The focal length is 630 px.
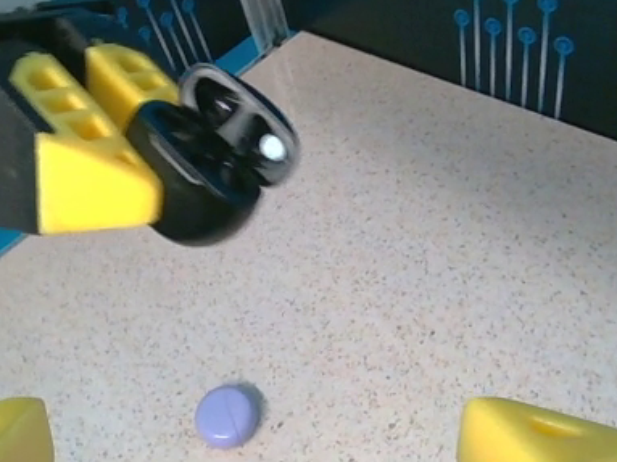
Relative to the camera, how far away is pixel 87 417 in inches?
21.18

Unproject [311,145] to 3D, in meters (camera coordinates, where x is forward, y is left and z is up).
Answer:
(0.707, -0.002, 0.096)

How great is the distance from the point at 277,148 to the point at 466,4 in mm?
523

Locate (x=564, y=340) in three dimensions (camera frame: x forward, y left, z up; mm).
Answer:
(501, -191, -82)

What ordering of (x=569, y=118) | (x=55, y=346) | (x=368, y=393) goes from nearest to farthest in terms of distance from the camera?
(x=368, y=393) → (x=55, y=346) → (x=569, y=118)

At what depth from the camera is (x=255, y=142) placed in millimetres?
192

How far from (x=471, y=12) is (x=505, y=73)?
2.86 inches

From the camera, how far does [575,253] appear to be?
0.548 meters

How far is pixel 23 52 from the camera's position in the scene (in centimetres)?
19.0

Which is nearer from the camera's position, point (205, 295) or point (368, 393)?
point (368, 393)

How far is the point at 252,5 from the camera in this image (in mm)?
865

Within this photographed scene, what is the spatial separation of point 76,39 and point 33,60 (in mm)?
27

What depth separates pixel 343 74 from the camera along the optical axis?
781 millimetres

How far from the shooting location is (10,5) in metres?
0.213

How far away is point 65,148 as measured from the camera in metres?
0.172

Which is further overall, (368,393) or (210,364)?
(210,364)

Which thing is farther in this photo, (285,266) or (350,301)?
(285,266)

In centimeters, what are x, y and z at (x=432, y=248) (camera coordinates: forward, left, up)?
(58.2, -11.0, -1.5)

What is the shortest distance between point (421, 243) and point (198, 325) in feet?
0.708

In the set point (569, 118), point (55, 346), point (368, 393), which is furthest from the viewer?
point (569, 118)

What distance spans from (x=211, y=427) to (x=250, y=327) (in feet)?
0.335

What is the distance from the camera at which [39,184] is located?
18.0 centimetres

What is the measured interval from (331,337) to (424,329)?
0.077 m
